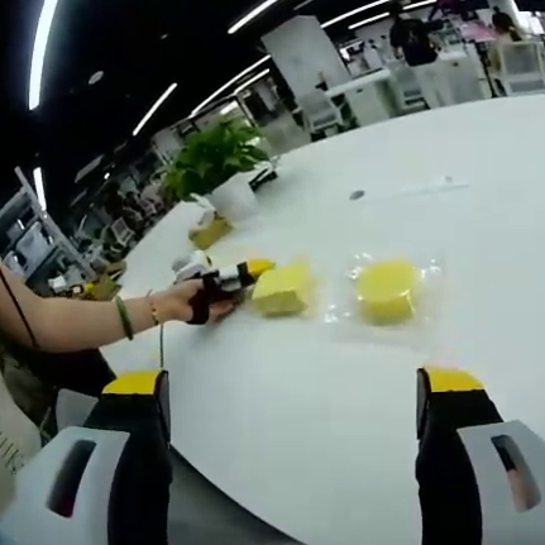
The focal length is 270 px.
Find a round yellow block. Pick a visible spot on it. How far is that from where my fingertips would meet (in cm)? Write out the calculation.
Where the fingertips would meet: pixel (313, 365), depth ≈ 12.8 cm
Round yellow block: pixel (388, 288), depth ≈ 29.9 cm
Forward = object depth − fingertip depth = 29.9 − 12.8 = 17.1 cm
Right of the fingertips ≈ 10.3 cm
Down from the fingertips ≈ -1.7 cm
Distance = √(forward² + right² + down²) = √(17.1² + 10.3² + (-1.7)²) = 20.0 cm
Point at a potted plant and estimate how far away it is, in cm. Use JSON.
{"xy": [215, 166], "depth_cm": 76.5}
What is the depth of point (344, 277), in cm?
41.0
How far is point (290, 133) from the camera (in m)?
5.481
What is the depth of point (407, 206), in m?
0.458
